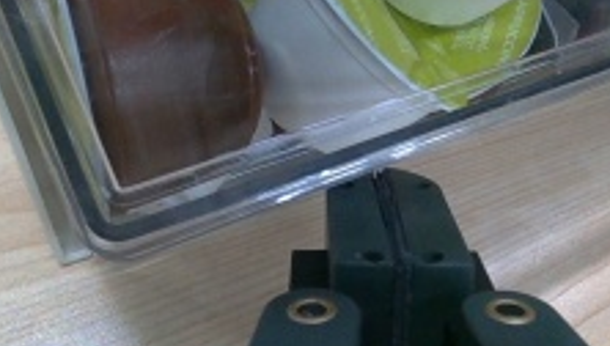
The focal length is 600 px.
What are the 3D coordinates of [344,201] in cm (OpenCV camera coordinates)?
(0.8, 0.6, 11.1)

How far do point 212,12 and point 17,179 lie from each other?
0.324 ft

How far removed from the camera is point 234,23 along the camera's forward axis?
0.108m

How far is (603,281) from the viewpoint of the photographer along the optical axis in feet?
0.596

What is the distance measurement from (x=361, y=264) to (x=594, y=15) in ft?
0.394

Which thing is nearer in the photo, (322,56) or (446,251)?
(446,251)

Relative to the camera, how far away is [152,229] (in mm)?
82

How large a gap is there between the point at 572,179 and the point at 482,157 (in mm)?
34

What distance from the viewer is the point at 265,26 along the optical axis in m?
0.122

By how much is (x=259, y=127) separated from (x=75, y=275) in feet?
0.261

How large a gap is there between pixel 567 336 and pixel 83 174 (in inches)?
2.59

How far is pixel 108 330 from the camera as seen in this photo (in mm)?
151

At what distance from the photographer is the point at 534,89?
4.42 inches

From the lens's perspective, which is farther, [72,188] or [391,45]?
[391,45]

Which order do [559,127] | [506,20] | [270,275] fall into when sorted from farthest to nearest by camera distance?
[559,127]
[270,275]
[506,20]

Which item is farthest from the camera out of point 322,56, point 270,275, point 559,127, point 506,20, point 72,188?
point 559,127

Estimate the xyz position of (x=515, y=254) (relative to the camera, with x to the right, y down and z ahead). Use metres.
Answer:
(0.066, 0.026, 0.183)

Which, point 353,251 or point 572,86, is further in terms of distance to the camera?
point 572,86

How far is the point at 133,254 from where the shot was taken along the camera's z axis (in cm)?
8.3

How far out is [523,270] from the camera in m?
0.180

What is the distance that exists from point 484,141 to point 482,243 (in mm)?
43

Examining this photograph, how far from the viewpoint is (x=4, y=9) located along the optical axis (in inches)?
3.36

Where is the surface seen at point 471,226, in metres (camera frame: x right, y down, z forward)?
(0.053, 0.017, 0.186)
